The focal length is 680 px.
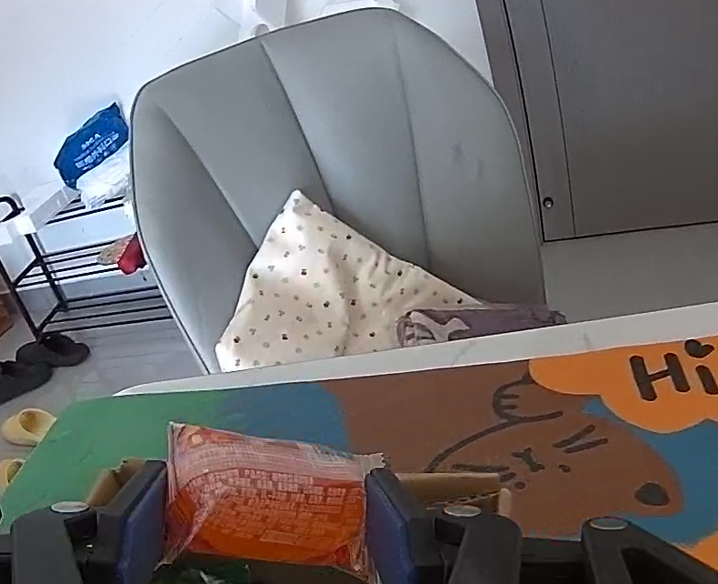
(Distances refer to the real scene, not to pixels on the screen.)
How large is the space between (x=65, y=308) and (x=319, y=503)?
236.3cm

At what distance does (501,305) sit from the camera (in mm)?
851

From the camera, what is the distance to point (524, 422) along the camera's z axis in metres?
0.37

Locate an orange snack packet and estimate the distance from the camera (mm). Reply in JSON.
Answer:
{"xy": [268, 503], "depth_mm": 124}

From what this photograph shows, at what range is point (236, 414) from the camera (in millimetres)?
434

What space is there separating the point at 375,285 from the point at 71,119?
1528 millimetres

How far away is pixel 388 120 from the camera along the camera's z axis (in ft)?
2.69

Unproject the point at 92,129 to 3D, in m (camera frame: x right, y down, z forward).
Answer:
(-0.759, -0.478, 1.819)

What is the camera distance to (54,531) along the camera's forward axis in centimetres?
8.2

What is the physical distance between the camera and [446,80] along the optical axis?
79.0 centimetres

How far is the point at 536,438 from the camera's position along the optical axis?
354mm

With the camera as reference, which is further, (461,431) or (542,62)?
(542,62)

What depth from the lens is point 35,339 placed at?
2.08 meters

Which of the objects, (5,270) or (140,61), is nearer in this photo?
(140,61)

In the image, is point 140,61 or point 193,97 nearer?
point 193,97

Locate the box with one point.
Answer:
(463, 489)

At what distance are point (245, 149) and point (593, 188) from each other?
4.327 feet

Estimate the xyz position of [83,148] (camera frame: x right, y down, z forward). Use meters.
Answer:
(-0.786, -0.422, 1.818)

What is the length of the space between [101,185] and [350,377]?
162.9 centimetres
